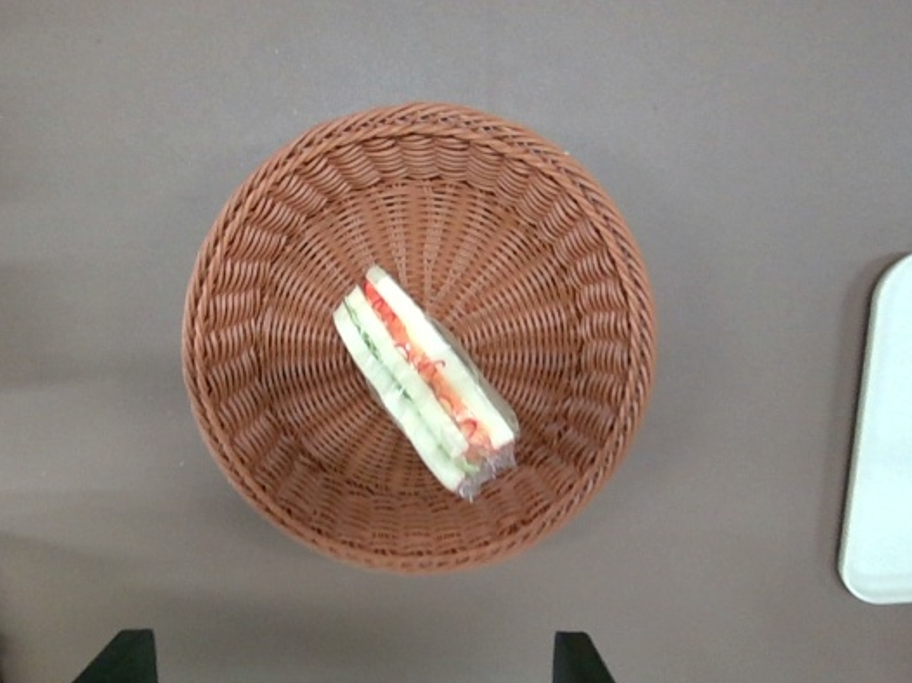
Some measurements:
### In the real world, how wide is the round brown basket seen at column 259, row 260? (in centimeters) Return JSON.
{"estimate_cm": 28.8}

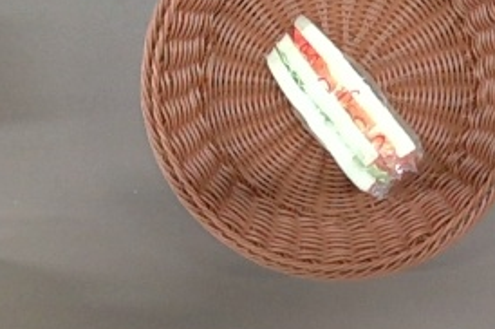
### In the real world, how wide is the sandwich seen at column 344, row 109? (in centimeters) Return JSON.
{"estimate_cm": 5.3}

